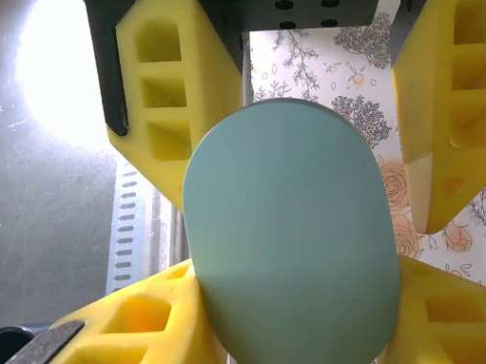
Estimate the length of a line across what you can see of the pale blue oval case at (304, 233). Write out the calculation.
Physical span ≈ 3.8 cm
Opposite edges: (191, 254), (389, 219)
Span in the image = sqrt((389 - 191)^2 + (254 - 219)^2) = 201 px
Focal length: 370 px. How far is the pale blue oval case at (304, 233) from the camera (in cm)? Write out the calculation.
Distance from the camera = focal length * physical span / span in the image = 370 * 3.8 / 201 = 7.0 cm
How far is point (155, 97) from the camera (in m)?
0.091
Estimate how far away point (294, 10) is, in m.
0.125
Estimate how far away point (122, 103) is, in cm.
8.8
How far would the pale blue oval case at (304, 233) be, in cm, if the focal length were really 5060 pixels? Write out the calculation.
Distance from the camera = focal length * physical span / span in the image = 5060 * 3.8 / 201 = 95.7 cm
